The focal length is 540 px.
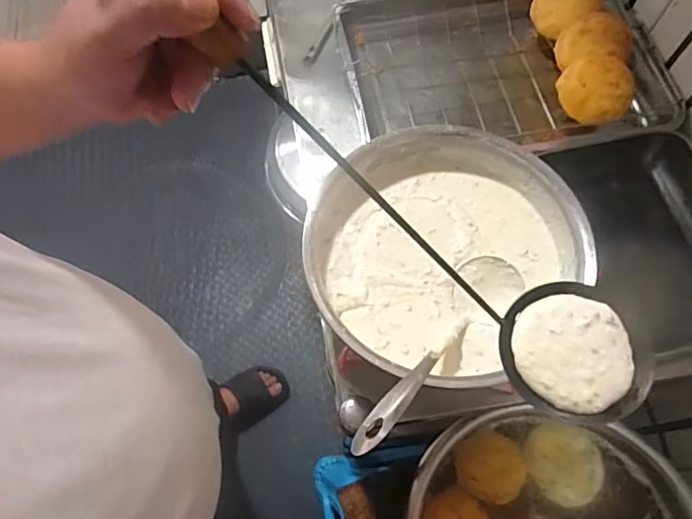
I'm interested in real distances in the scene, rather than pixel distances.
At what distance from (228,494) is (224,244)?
0.649 meters

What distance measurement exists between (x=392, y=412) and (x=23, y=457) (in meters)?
0.294

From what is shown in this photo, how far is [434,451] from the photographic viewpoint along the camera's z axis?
684 mm

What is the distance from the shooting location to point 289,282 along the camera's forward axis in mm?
1448

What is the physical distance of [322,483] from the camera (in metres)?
1.206

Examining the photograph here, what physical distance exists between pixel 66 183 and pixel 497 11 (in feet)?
4.068

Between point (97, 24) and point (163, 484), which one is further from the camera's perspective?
point (163, 484)

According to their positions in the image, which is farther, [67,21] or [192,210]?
[192,210]

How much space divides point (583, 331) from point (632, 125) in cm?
38.6

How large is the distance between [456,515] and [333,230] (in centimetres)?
38.8

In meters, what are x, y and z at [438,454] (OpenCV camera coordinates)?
(0.114, 0.244, 0.681)

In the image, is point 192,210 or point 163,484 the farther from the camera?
point 192,210

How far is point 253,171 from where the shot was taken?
61.31 inches

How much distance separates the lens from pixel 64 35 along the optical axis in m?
0.258

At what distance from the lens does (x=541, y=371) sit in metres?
0.395

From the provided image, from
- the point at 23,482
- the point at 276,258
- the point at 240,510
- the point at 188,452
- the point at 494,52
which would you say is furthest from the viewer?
the point at 276,258

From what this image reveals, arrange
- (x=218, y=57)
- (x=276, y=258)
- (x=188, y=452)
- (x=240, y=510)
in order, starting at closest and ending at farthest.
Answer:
(x=218, y=57)
(x=188, y=452)
(x=240, y=510)
(x=276, y=258)

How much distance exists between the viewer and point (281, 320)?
140.8cm

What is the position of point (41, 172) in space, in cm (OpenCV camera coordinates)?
(-86.3, -24.6, 146.2)

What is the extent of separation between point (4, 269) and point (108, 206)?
1.310 meters

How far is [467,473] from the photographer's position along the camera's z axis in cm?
69.2

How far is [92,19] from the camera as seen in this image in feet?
0.816

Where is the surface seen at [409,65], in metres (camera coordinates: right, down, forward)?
(0.084, -0.260, 0.728)
